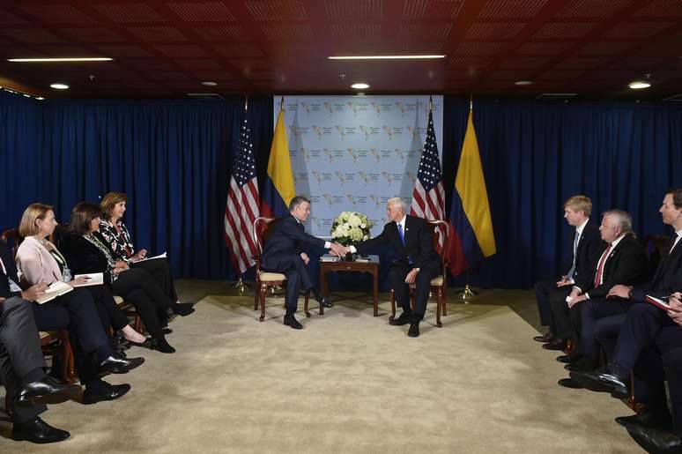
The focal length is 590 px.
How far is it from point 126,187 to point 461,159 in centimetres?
514

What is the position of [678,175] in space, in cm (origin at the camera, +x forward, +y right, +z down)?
(853, 490, -74)

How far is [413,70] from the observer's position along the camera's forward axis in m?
6.65

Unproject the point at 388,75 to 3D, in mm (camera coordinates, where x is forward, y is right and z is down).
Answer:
(6980, 561, -1805)

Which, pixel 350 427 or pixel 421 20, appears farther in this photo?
pixel 421 20

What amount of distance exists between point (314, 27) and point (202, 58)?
5.74 ft

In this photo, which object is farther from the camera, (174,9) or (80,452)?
(174,9)

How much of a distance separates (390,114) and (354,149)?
2.34 feet

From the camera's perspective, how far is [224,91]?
824cm

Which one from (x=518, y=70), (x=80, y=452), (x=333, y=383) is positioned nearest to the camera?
(x=80, y=452)

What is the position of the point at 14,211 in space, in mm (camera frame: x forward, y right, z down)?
(8602, -4790, -233)

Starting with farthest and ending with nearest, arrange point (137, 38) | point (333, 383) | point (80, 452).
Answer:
point (137, 38) → point (333, 383) → point (80, 452)

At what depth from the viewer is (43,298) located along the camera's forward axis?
385cm

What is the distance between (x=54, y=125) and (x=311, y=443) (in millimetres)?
7839

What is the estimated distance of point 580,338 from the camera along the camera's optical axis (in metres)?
4.67

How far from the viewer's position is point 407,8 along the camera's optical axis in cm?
446

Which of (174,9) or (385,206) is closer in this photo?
(174,9)

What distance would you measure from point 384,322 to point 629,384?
9.61 ft

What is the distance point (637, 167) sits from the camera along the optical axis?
856 cm

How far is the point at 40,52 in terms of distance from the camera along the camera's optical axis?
602 centimetres

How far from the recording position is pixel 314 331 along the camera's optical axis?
19.6 ft

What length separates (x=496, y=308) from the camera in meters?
7.20

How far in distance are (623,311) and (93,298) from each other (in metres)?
4.05
